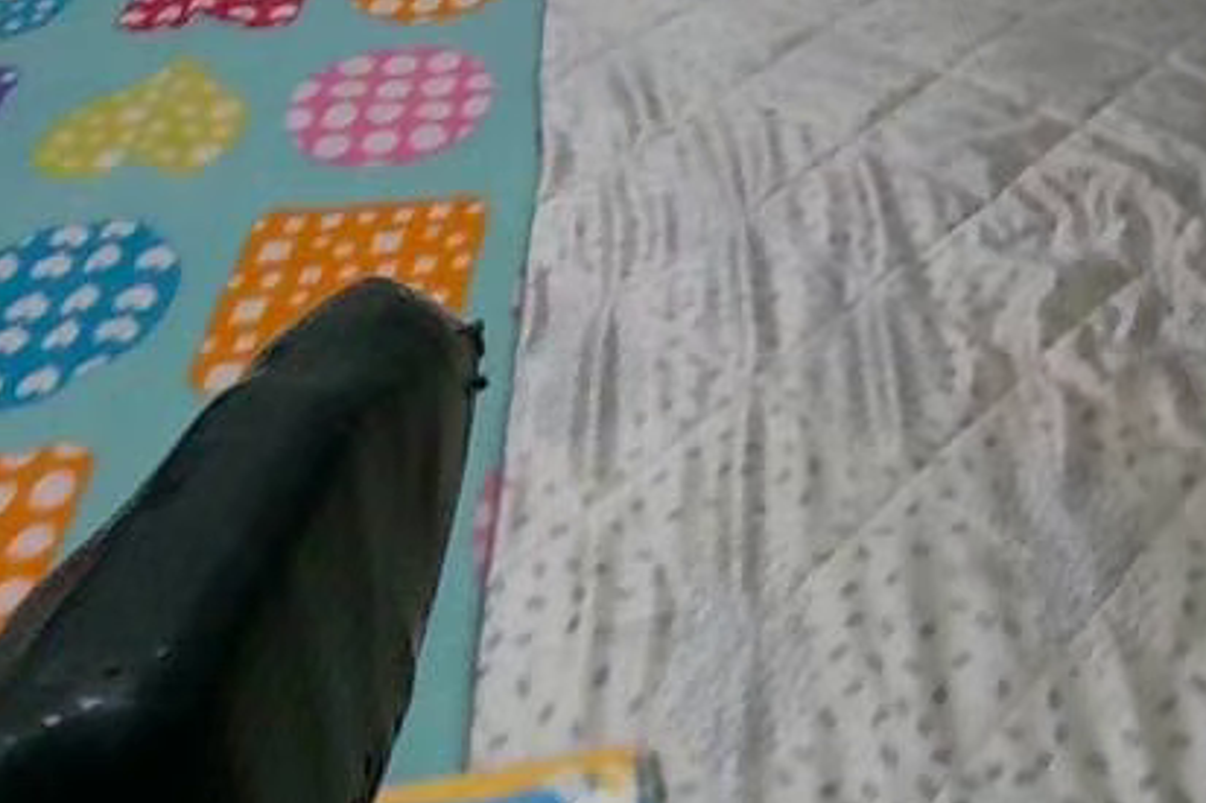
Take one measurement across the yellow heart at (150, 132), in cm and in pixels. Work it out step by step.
Real span ~ 10.7 cm
Edge pixels: (63, 176), (228, 94)
Span in the image = sqrt((228 - 63)**2 + (176 - 94)**2) = 184 px
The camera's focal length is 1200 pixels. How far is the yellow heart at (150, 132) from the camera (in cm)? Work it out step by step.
Distance = focal length * real span / span in the image = 1200 * 10.7 / 184 = 69.8 cm
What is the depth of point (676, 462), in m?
0.538
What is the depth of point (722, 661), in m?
0.466
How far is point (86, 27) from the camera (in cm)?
82.1
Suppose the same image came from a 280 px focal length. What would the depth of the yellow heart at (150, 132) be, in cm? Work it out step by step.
Distance = focal length * real span / span in the image = 280 * 10.7 / 184 = 16.3 cm
